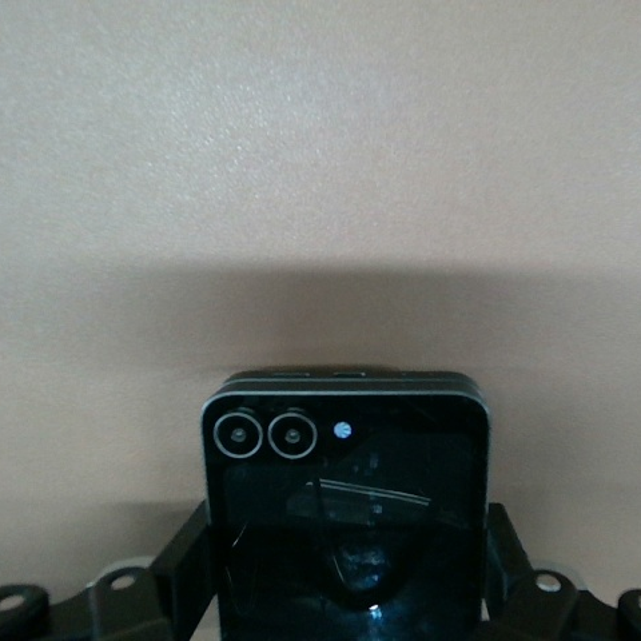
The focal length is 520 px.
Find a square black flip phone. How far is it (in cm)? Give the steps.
Location: (346, 477)
Opposite edges: (208, 505), (485, 505)
Apparent span = 485 − 208 = 277 px
True span ≈ 6.9 cm
Depth = focal length × true span ÷ apparent span = 520 × 6.9 ÷ 277 = 13.0 cm
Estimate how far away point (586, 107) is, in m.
0.144
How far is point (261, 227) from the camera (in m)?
0.144
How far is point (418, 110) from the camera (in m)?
0.139
